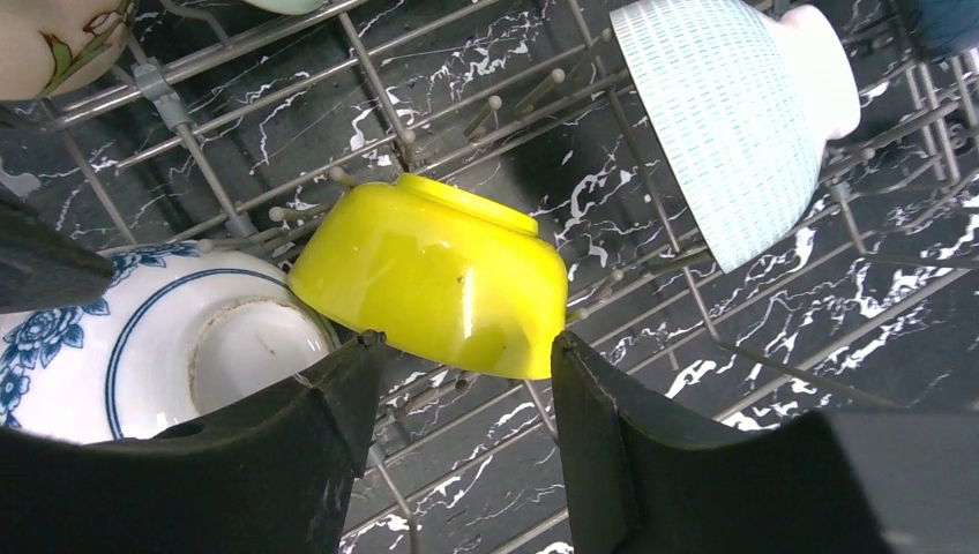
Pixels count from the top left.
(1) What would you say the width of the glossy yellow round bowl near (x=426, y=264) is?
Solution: 5.8 centimetres
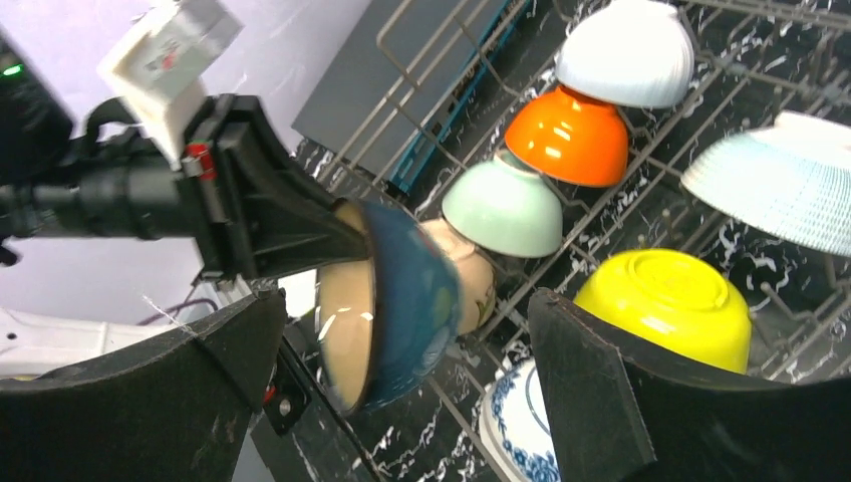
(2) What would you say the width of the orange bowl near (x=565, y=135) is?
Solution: 7.4 centimetres
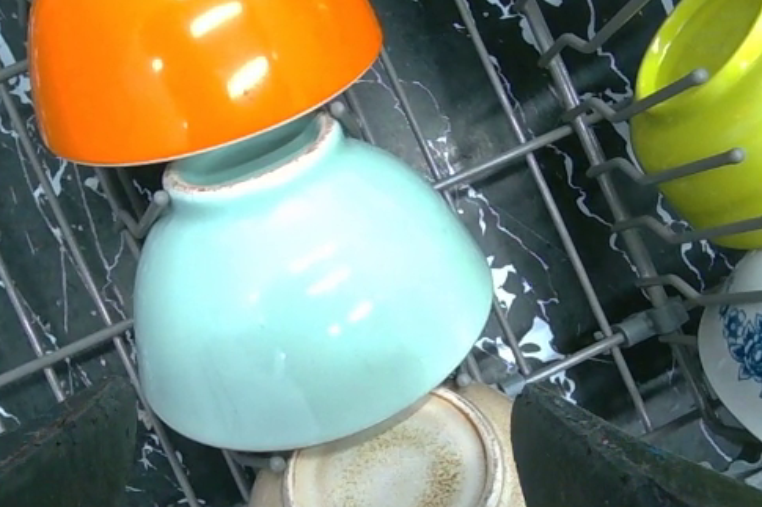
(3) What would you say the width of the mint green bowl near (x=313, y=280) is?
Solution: 10.5 centimetres
